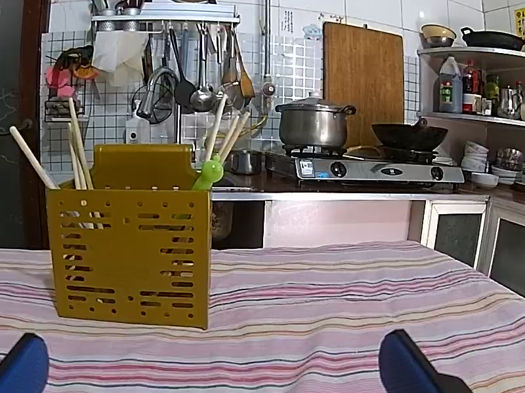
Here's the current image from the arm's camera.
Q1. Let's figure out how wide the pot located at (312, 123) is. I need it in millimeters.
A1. 164 mm or so.

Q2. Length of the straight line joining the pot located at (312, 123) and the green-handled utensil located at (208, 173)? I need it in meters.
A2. 1.060 m

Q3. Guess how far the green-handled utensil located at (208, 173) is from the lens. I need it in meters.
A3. The camera is 0.342 m from the green-handled utensil located at (208, 173).

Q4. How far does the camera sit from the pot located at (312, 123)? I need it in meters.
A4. Roughly 1.308 m.

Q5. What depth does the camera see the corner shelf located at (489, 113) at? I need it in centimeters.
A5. I'd say 148.9 cm.

